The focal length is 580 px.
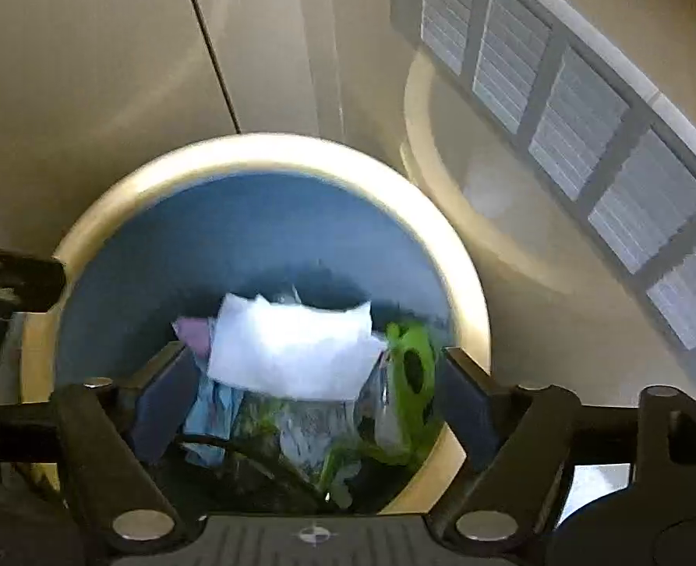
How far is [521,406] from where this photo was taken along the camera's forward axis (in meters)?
0.093

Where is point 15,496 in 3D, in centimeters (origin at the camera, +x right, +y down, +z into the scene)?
(-3.9, 2.6, 5.8)

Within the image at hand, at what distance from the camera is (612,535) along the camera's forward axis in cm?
5.5

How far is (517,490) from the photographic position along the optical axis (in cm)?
6.6

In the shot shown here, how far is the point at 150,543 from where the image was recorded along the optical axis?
0.055m

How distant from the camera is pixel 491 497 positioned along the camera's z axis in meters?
0.065

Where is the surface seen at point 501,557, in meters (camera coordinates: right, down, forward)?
(0.016, 0.029, 0.056)

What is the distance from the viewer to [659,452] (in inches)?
2.79

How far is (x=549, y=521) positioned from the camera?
0.065 m

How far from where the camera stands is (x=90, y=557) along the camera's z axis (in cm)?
5.2

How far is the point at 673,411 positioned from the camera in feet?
0.271
